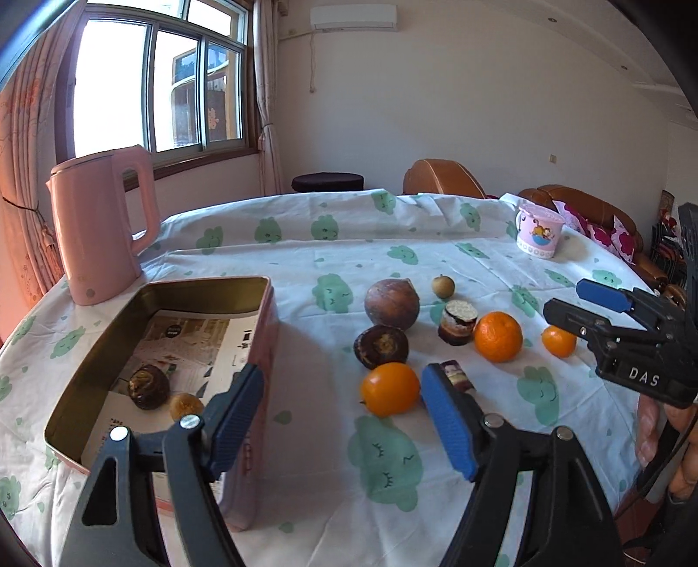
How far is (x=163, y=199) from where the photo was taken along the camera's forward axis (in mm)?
1122

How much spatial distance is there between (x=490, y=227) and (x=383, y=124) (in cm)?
216.7

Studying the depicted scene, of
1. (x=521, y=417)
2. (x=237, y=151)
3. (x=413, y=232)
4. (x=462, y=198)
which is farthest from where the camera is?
(x=237, y=151)

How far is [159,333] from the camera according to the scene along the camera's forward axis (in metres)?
0.228

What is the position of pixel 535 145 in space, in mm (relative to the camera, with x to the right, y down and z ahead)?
(1963, -1551, 1829)

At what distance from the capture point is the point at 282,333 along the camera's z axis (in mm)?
240

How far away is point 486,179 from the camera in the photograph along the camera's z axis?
216.4 centimetres

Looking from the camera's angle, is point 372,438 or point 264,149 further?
point 264,149

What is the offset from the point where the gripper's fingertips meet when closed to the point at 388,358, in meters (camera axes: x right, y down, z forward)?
(0.035, 0.010, 0.064)

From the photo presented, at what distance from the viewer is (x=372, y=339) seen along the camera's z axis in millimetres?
202

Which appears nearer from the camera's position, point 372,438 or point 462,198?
point 372,438

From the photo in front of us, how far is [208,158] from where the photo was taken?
56.11 inches

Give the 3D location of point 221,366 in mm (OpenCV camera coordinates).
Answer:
(-100, 56, 202)

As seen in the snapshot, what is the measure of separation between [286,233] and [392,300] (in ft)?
0.854

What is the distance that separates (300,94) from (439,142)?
1392 millimetres

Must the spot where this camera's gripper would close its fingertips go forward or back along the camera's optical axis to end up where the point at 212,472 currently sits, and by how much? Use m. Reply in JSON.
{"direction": "back", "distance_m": 0.074}

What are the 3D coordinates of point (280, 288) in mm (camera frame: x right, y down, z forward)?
(-70, -11, 301)

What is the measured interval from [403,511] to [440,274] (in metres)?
0.285

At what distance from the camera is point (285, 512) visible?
11.1 cm

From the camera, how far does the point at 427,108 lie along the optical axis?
1906 mm

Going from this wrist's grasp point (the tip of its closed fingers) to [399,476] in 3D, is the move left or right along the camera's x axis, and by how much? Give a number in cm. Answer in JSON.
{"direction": "right", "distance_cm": 3.5}

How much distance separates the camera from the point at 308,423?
0.538 ft

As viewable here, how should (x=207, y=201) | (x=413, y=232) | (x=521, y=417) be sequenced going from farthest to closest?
(x=207, y=201), (x=413, y=232), (x=521, y=417)

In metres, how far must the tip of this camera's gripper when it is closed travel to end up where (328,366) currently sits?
0.080

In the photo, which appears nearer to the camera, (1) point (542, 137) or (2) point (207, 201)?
(2) point (207, 201)

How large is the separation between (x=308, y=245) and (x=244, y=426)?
342mm

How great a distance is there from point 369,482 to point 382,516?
24 mm
